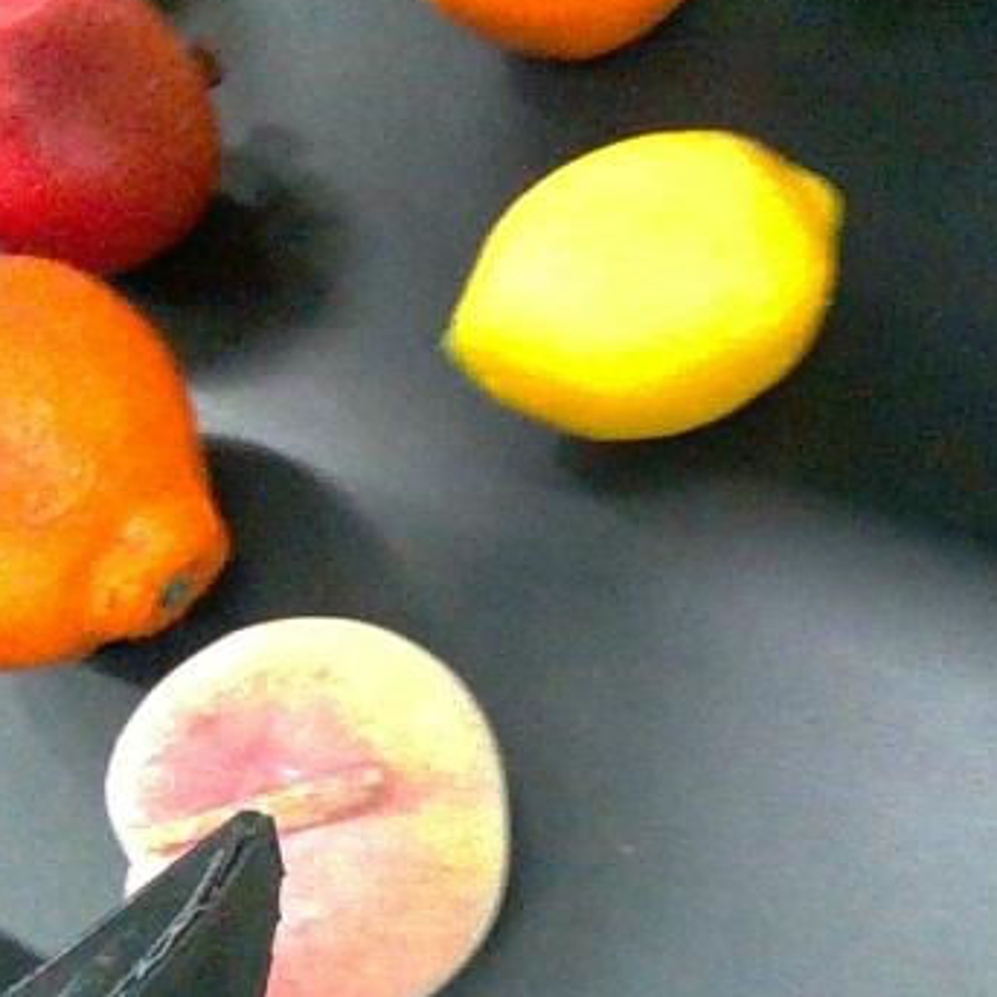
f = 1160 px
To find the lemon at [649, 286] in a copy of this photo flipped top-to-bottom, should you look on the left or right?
Right

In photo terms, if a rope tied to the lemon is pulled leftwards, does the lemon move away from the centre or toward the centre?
Toward the centre

